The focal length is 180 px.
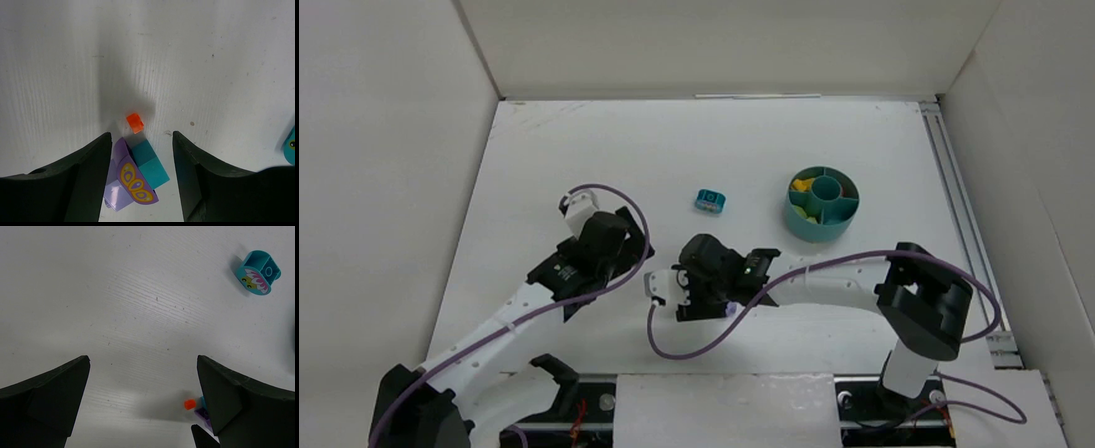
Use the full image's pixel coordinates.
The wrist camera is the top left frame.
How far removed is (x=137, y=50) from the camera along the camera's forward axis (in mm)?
152

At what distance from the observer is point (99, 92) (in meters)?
0.155

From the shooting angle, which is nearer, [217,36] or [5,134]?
[5,134]

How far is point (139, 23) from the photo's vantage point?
14.5 cm

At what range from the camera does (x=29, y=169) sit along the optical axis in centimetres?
16.0

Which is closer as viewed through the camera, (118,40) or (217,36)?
(118,40)

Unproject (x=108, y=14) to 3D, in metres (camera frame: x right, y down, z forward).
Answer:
(-0.030, -0.074, 0.137)

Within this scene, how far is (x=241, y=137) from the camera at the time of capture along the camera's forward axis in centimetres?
21.8

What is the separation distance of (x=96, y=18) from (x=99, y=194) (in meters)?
0.123

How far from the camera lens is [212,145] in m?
0.210

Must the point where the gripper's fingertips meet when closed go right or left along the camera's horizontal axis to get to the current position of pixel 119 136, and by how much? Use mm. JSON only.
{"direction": "left", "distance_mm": 22}

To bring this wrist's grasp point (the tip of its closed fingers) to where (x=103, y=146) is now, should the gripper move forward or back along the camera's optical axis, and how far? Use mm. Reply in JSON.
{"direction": "back", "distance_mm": 28}

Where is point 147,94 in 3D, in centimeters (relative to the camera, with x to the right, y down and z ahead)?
(-0.1, -1.6, 16.8)

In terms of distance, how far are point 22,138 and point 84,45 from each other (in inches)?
3.65

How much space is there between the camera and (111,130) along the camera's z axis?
17.0 centimetres

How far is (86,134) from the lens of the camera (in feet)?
0.540

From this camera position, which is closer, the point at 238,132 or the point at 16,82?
the point at 16,82

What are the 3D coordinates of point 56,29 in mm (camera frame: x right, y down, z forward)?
(-67, -60, 132)

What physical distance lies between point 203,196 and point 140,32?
0.420 ft

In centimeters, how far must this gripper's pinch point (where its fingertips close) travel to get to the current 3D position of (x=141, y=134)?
3.1

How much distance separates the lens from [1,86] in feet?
0.439

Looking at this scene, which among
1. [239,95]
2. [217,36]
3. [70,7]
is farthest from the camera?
[239,95]

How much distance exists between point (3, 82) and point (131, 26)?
0.105 m

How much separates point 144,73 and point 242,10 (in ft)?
0.354

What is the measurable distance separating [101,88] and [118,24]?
53 millimetres

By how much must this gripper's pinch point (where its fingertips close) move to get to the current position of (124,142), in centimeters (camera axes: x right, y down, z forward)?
(-1.7, 0.8, 1.9)

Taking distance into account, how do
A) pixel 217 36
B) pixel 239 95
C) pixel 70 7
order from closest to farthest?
pixel 70 7
pixel 217 36
pixel 239 95
